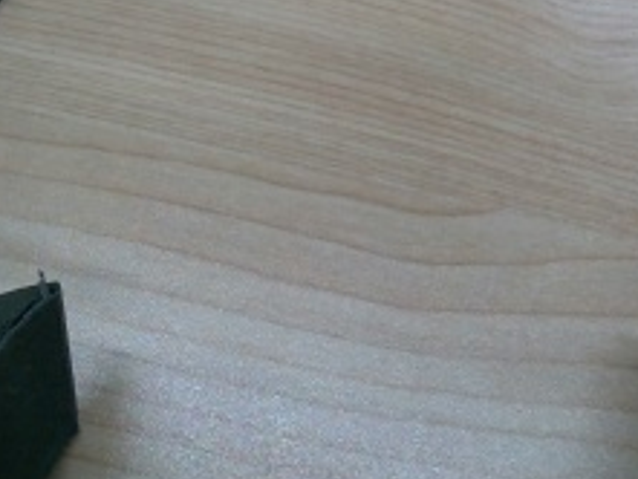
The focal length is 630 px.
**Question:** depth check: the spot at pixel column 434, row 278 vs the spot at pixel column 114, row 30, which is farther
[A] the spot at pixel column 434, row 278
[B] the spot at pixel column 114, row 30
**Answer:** [B] the spot at pixel column 114, row 30

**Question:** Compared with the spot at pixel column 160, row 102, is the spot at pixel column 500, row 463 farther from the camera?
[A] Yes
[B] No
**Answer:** [B] No

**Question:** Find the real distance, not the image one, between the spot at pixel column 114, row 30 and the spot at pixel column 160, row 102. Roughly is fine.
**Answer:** 24 mm

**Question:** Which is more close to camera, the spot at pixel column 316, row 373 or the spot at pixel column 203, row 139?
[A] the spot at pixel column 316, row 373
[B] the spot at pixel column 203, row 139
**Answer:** [A] the spot at pixel column 316, row 373

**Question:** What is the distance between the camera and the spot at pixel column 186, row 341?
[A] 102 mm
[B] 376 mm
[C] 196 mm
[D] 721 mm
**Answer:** [A] 102 mm

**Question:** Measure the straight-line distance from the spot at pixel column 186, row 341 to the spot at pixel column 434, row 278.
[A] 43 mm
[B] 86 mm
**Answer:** [A] 43 mm

